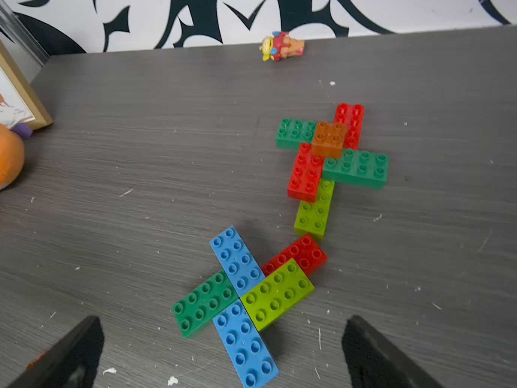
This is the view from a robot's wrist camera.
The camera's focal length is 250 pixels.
Which way, left or right in the image, would the dark green brick seen at (361, 167) be shoved if the blue brick seen at (251, 358) were pushed straight into it? -> right
If the image were flipped top to bottom before planning, on which side, right or left, would the dark green brick seen at (361, 167) appear? -> right
